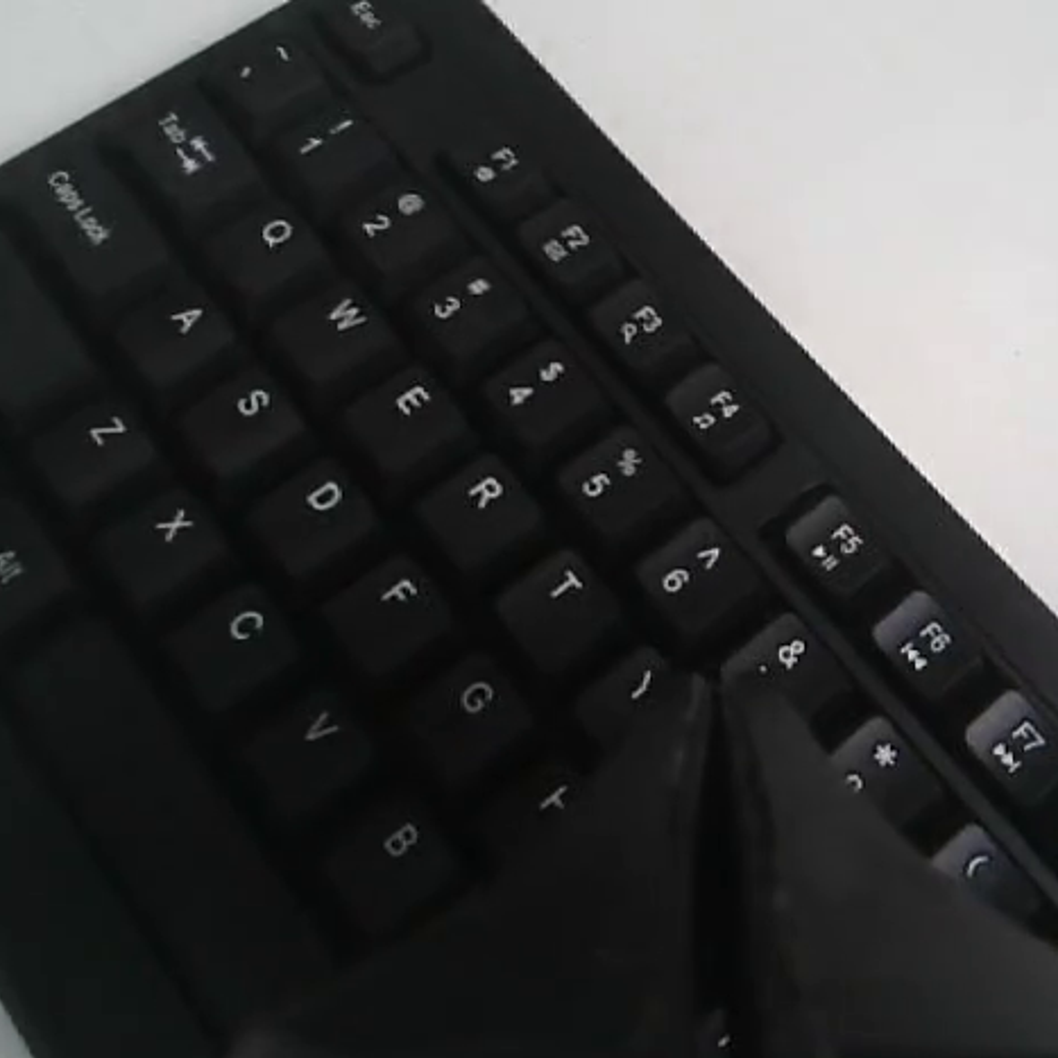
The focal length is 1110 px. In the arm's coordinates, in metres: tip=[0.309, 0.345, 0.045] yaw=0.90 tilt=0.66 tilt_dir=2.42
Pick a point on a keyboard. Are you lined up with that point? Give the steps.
Keyboard: at (395, 447)
Going straight down, the gripper lands at: (695, 818)
Gap right in the picture ≈ -0.046 m
Gap up in the picture ≈ 0.053 m
Picture right, in the arm's axes = (cos(yaw), sin(yaw)) = (cos(0.90), sin(0.90)) = (0.622, 0.783)
Picture up, in the arm's axes = (-sin(yaw), cos(yaw)) = (-0.783, 0.622)
Move = gap right * picture right + gap up * picture up = -0.046 * (0.622, 0.783) + 0.053 * (-0.783, 0.622) = (-0.070, -0.003) m
Goal = tip + move = (0.309, 0.345) + (-0.070, -0.003) = (0.239, 0.342) m
Length of the move = sqrt((-0.070)^2 + (-0.003)^2) = 0.070 m
Lined up (within 0.02 m)? 0.070 >= 0.02, so no
